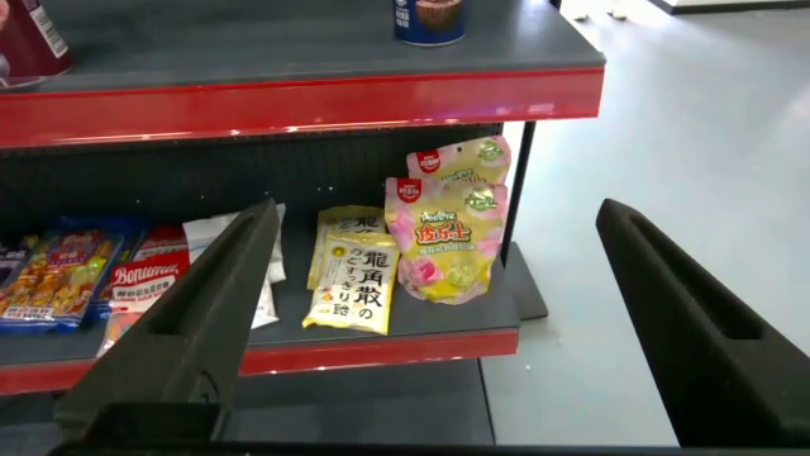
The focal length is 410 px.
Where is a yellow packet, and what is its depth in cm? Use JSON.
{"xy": [361, 255], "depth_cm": 70.9}
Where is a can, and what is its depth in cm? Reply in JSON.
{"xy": [428, 19], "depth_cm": 34.4}
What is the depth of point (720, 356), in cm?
7.6
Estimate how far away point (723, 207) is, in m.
1.556
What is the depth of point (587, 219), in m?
1.485
